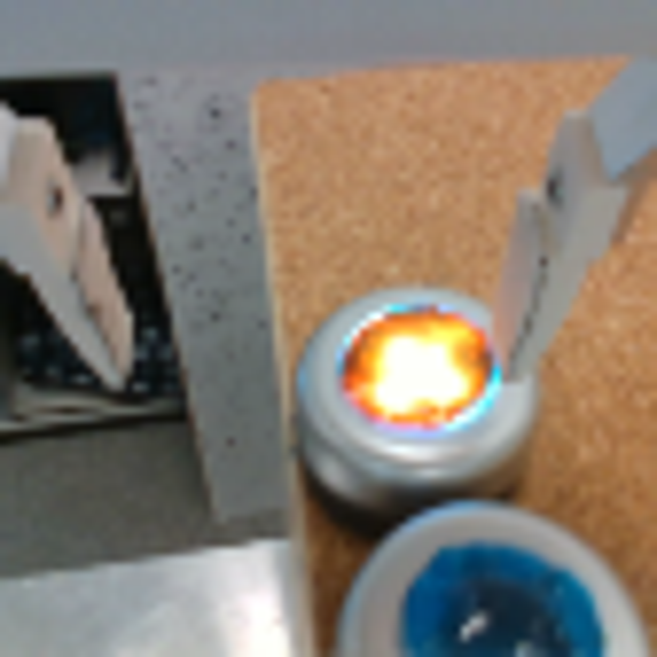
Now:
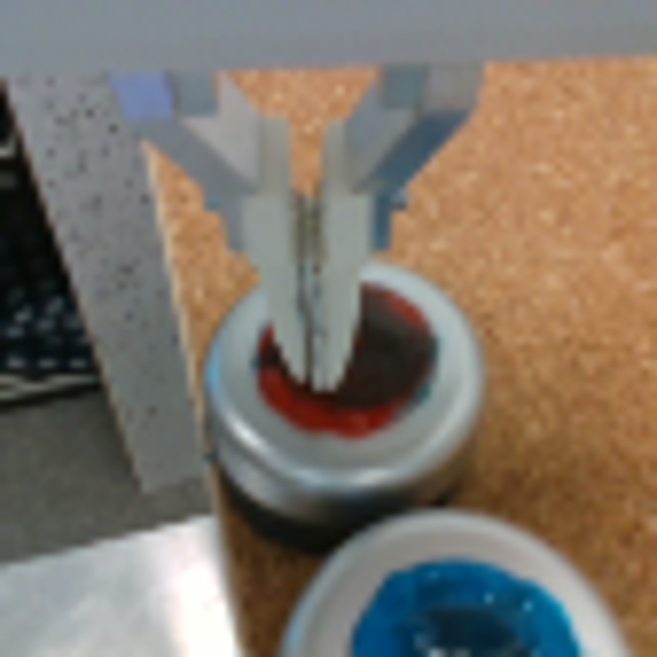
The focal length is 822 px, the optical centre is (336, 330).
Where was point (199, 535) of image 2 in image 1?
[268, 558]
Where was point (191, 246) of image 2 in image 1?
[292, 271]
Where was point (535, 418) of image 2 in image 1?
[587, 444]
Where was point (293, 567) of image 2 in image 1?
[358, 550]
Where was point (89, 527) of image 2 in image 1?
[164, 551]
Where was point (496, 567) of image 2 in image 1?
[534, 554]
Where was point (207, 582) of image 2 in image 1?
[274, 603]
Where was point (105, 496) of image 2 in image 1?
[181, 522]
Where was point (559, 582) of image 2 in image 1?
[588, 573]
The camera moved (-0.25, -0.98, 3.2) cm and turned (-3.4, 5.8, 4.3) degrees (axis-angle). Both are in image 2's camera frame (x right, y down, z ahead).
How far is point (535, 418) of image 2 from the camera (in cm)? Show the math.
In image 1: (587, 444)
Lens distortion: small
Without the rotation = (587, 444) rotated by (3.4, -5.8, -4.3) degrees = (503, 377)
Disparity in y = 377 - 418 = -41 px
Pixels from centre = 377 - 330 = 47 px
Depth = (focal length × move down - pixels from centre × move ahead) / disparity = (822 × (-0.98) - 47 × 3.2) / (-41) = (-805.56 - 150.4) / (-41) = -955.96 / (-41) = 23.3 cm
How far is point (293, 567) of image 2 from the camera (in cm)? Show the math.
In image 1: (358, 550)
Lens distortion: small
Without the rotation = (358, 550) rotated by (3.4, -5.8, -4.3) degrees = (289, 500)
Disparity in y = 500 - 567 = -67 px
Pixels from centre = 500 - 330 = 170 px
Depth = (focal length × move down - pixels from centre × move ahead) / disparity = (822 × (-0.98) - 170 × 3.2) / (-67) = (-805.56 - 544) / (-67) = -1349.56 / (-67) = 20.1 cm
